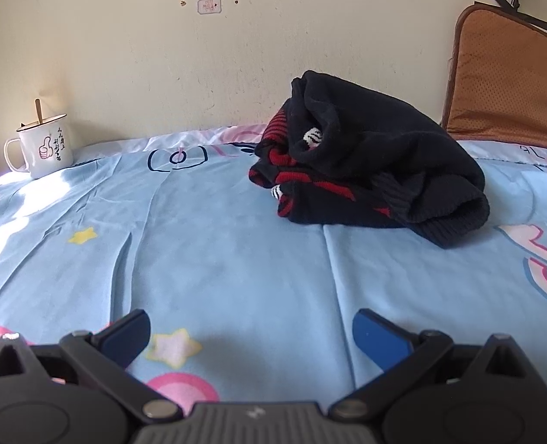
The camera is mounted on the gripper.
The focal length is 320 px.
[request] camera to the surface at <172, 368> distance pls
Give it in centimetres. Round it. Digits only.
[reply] 14
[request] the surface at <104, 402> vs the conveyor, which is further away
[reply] not in view
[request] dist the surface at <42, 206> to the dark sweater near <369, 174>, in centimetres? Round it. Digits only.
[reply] 34
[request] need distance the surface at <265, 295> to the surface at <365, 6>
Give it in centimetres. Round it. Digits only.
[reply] 42
